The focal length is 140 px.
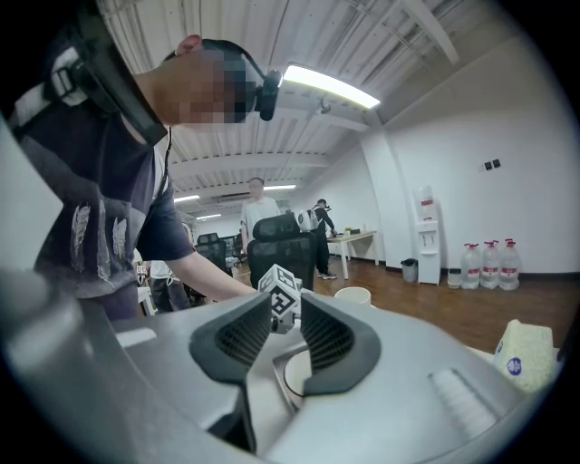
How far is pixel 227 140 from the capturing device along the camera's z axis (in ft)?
7.276

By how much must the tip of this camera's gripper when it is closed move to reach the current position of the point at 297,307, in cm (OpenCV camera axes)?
(2.6, 11.2, 15.3)

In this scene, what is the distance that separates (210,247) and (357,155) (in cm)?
327.3

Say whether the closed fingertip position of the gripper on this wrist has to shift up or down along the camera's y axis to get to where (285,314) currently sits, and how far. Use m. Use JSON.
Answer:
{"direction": "down", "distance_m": 0.128}

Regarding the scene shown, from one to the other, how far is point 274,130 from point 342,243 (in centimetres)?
241.2

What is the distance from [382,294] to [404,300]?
303 mm

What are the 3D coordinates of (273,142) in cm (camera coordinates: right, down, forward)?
(-31.6, -179.1, 261.1)

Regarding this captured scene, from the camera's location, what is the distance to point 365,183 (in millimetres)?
2535

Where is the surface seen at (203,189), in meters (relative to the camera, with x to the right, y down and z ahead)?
(-2.658, -1.192, 3.831)

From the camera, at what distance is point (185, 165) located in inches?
96.36

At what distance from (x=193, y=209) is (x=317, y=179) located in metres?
4.277

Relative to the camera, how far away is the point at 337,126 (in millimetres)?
2329

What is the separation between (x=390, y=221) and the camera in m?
1.983

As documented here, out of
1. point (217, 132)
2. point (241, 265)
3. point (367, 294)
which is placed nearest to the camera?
point (367, 294)

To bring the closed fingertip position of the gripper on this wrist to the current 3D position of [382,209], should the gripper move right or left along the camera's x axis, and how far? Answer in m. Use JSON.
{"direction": "right", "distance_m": 1.643}

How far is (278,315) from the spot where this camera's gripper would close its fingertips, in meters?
0.199

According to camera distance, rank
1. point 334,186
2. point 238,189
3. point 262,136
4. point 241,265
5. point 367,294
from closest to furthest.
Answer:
1. point 367,294
2. point 262,136
3. point 334,186
4. point 238,189
5. point 241,265

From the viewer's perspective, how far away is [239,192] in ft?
13.724

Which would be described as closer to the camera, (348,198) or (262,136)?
(262,136)

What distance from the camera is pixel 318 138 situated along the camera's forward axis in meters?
2.692

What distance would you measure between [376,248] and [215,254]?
116.07 inches

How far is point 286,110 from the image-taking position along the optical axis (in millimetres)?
1487

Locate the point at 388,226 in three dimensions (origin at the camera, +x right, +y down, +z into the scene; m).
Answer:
(1.696, -0.029, 2.028)

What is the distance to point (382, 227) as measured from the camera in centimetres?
213.9

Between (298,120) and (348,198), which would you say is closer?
(298,120)

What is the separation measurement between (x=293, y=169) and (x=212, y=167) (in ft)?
7.530
